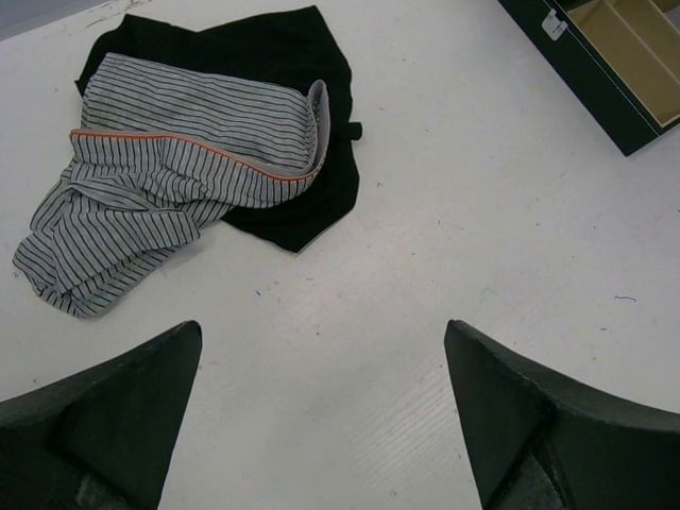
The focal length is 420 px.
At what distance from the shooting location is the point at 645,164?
0.474m

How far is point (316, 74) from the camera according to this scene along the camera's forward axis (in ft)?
1.406

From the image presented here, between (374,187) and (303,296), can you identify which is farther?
(374,187)

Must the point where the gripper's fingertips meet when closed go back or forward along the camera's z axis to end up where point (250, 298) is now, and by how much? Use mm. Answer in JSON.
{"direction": "forward", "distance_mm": 216}

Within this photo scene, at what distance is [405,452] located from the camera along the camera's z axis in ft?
1.141

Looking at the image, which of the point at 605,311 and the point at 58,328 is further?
the point at 605,311

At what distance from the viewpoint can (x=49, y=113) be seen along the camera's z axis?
38.7 cm

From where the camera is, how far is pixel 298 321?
0.365m

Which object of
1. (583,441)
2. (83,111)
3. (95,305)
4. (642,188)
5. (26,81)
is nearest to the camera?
(583,441)

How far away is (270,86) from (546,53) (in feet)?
1.107

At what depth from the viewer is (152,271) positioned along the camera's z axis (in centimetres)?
35.7

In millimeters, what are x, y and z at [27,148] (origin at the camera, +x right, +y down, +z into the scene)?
(-293, -101, 375)

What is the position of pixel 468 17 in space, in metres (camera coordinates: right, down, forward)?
(0.147, -0.292, 0.497)

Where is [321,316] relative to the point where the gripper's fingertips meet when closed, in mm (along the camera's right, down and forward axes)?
(-15, 27, 221)

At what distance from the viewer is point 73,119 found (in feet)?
1.274

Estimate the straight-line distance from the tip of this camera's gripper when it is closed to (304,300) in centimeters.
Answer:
22.5

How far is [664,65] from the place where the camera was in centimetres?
46.1

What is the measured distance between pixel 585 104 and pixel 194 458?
1.797ft

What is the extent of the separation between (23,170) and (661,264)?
638 millimetres

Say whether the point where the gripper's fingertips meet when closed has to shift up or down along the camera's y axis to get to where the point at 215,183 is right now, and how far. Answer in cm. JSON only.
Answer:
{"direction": "up", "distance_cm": 9.0}

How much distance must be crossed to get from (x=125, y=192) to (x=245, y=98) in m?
0.143

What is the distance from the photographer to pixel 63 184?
1.165ft

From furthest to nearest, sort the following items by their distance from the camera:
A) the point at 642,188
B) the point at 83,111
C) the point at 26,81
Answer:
the point at 642,188, the point at 26,81, the point at 83,111

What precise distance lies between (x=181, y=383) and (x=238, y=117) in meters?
0.315

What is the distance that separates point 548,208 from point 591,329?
0.130m

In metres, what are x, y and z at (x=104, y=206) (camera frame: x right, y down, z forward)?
(-0.193, -0.041, 0.327)
